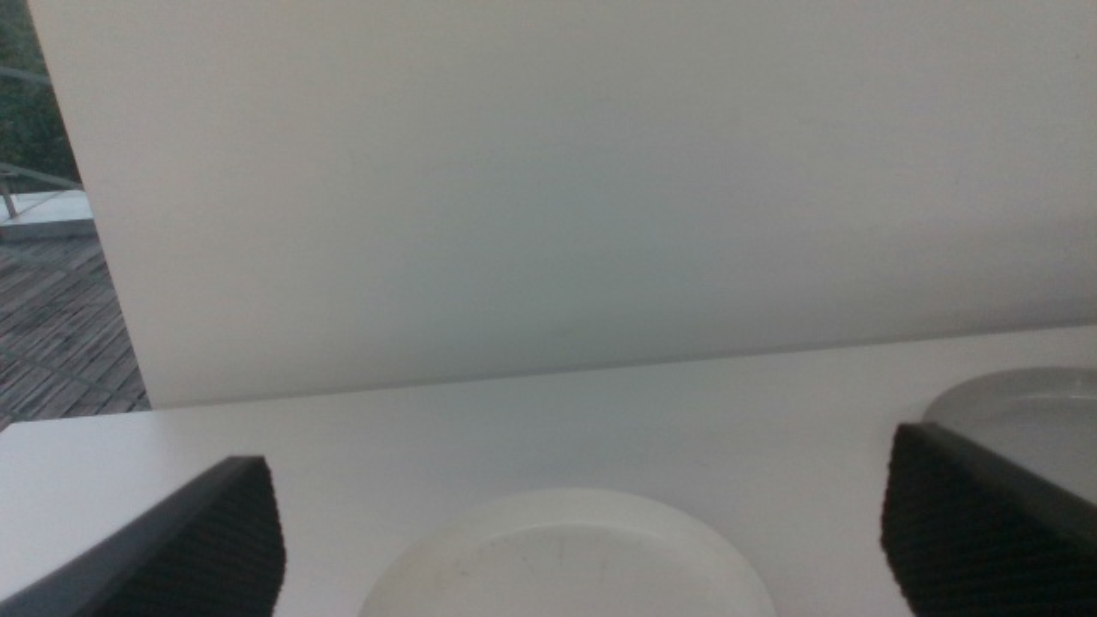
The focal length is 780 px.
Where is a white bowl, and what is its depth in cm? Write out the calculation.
Position in the image: (566, 557)
Edges: (405, 552), (739, 552)
Span in the image = 739 − 405 = 334 px
Real span ≈ 16.8 cm
Depth = focal length × real span ÷ span in the image = 780 × 16.8 ÷ 334 = 39.2 cm
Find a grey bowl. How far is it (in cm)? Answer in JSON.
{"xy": [1020, 398], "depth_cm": 52.7}
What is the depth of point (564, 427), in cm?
53.5
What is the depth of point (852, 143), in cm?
60.6
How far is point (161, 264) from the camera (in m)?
0.607
